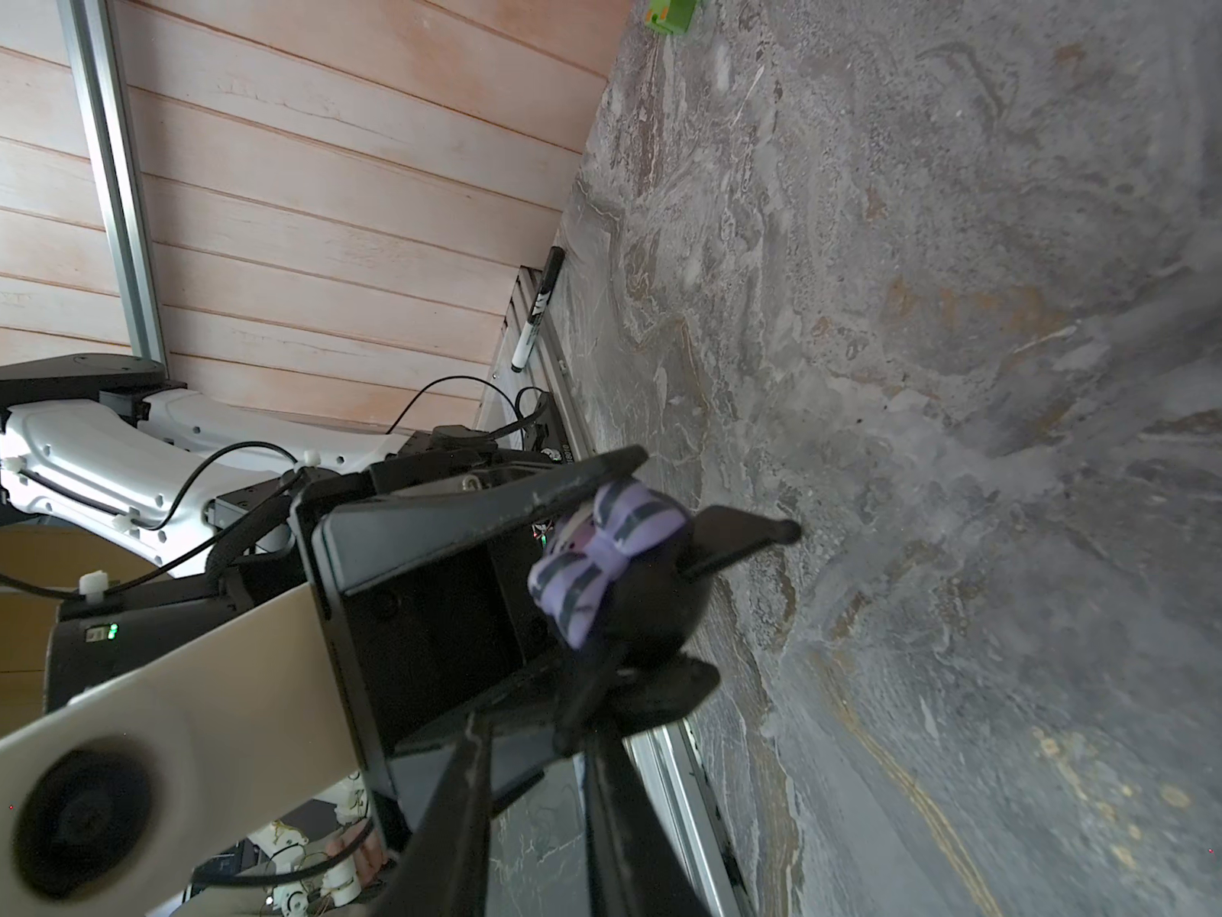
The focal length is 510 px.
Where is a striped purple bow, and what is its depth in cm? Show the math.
Location: (625, 520)
Endpoints: (546, 612), (649, 490)
Size in pixels = sqrt((649 - 546)**2 + (612 - 490)**2) = 160 px
Actual size ~ 2.8 cm
Depth = focal length * actual size / size in pixels = 510 * 2.8 / 160 = 8.9 cm
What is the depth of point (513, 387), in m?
0.658
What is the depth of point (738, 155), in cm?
28.5
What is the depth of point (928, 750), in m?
0.171
